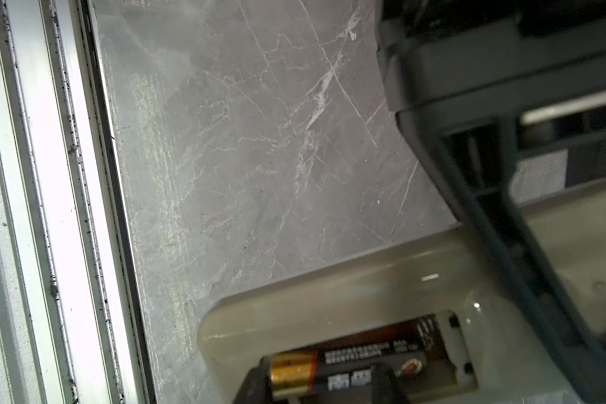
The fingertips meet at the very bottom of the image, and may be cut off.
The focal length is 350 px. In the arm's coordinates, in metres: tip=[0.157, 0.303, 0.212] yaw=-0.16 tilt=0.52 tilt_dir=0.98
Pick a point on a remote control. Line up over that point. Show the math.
Remote control: pixel (326, 309)
Spot straight below the gripper: (318, 375)
Offset right in the picture: about 0.002 m
Offset up in the picture: about 0.018 m
Picture right, in the arm's axes = (cos(yaw), sin(yaw)) = (cos(-0.16), sin(-0.16)) = (0.987, -0.159)
Picture up, in the arm's axes = (-sin(yaw), cos(yaw)) = (0.159, 0.987)
Move = offset right * picture right + offset up * picture up = 0.002 * (0.987, -0.159) + 0.018 * (0.159, 0.987) = (0.005, 0.017) m
Goal = tip + move = (0.157, 0.303) + (0.005, 0.017) = (0.162, 0.320) m
Length of the move = sqrt(0.005^2 + 0.017^2) = 0.018 m
Already lined up (within 0.02 m)? 0.018 < 0.02, so yes
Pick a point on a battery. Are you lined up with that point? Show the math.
Battery: pixel (347, 361)
Spot straight below the gripper: (318, 375)
Offset right in the picture: about 0.008 m
Offset up in the picture: about 0.004 m
Picture right, in the arm's axes = (cos(yaw), sin(yaw)) = (cos(-0.16), sin(-0.16)) = (0.987, -0.159)
Picture up, in the arm's axes = (-sin(yaw), cos(yaw)) = (0.159, 0.987)
Move = offset right * picture right + offset up * picture up = 0.008 * (0.987, -0.159) + 0.004 * (0.159, 0.987) = (0.009, 0.003) m
Goal = tip + move = (0.157, 0.303) + (0.009, 0.003) = (0.166, 0.306) m
Length of the move = sqrt(0.009^2 + 0.003^2) = 0.009 m
Lined up (within 0.02 m)? 0.009 < 0.02, so yes
